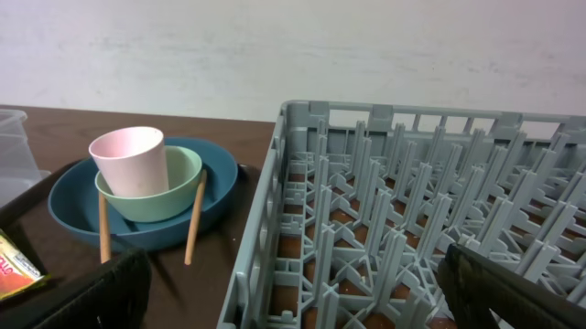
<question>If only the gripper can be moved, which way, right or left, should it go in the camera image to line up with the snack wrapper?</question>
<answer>Left.</answer>
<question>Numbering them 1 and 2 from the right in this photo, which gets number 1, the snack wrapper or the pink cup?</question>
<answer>The pink cup.</answer>
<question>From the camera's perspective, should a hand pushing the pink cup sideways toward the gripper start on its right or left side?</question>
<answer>Left.</answer>
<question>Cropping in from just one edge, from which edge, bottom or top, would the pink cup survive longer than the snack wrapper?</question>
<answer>Bottom.</answer>
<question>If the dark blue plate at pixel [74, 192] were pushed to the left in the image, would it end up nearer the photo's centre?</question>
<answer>No.</answer>
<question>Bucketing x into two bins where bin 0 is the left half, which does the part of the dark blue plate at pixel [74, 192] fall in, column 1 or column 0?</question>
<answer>Column 0.</answer>
